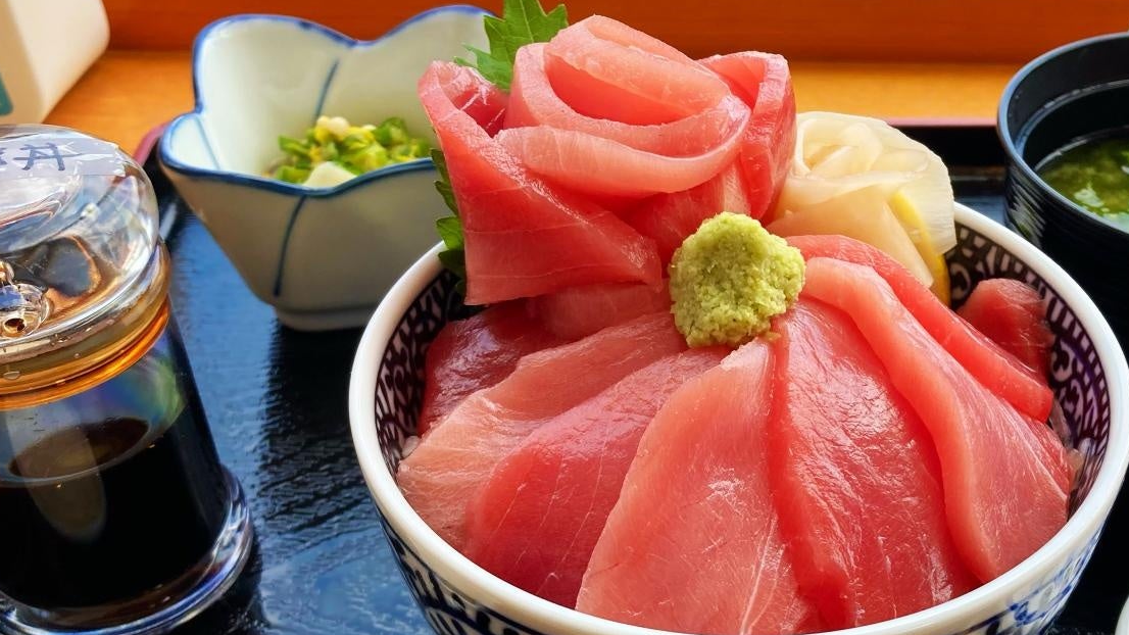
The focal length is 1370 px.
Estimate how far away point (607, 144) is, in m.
0.27
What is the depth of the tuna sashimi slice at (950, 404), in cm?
26.6
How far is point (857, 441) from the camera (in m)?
0.26
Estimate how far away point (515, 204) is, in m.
0.28
